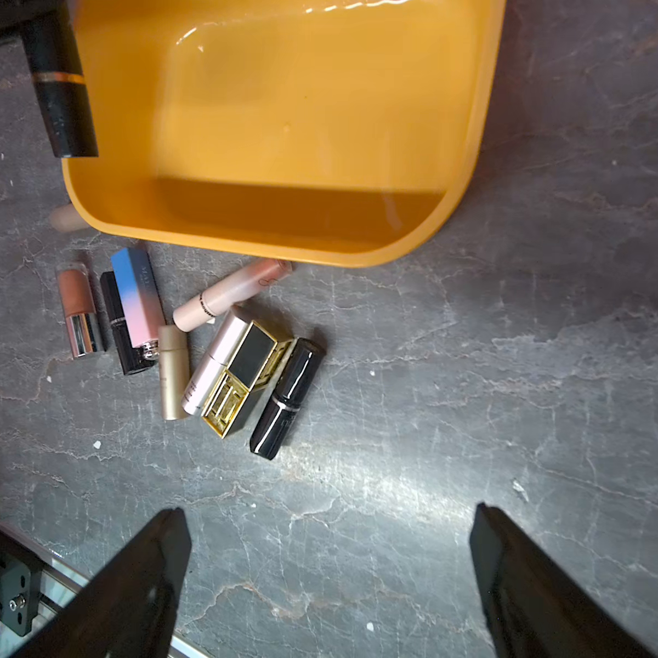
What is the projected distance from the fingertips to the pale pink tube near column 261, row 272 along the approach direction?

16.4 centimeters

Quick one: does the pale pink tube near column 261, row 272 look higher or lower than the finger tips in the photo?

Higher

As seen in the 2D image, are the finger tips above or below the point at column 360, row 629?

Above

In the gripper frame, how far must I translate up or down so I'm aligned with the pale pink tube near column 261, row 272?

Up 0.8 centimeters

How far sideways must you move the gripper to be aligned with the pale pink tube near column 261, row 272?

Left 4.3 centimeters

